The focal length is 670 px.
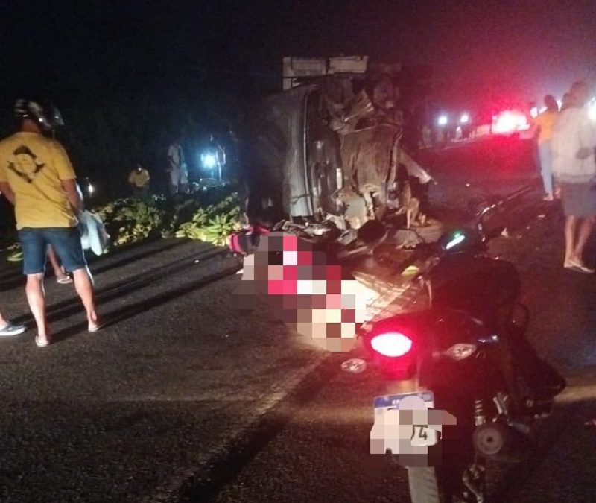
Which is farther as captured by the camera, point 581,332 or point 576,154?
point 576,154

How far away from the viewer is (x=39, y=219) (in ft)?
18.2

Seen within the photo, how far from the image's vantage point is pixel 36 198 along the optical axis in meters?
5.51

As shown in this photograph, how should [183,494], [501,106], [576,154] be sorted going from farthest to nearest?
[501,106] > [576,154] > [183,494]

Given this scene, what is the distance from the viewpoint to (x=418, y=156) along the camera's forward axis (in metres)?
9.88

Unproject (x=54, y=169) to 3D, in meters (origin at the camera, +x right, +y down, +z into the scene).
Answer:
(-2.01, -0.68, 5.50)

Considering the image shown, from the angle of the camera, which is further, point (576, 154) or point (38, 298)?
point (576, 154)

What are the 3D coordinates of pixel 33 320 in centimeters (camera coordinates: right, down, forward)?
(-270, 70, 681)

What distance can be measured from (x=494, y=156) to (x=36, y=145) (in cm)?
2096

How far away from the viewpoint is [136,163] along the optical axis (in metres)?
17.4

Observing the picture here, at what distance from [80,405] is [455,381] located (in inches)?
110

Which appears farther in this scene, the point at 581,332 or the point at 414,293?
the point at 581,332

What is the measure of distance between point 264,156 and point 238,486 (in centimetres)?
606

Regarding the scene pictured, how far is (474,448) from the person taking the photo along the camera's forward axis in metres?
3.19

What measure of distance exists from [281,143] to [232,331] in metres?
3.43

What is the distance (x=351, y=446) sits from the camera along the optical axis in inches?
151

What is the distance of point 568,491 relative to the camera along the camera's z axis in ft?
10.6

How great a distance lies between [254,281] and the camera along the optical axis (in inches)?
241

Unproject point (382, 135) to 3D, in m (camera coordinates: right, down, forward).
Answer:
(1.14, -1.56, 9.04)

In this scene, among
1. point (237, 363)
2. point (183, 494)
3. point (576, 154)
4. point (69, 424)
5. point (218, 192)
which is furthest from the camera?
point (218, 192)

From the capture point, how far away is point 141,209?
11727 mm

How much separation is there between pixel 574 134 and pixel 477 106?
103ft

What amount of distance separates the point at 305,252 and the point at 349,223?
4.17 metres
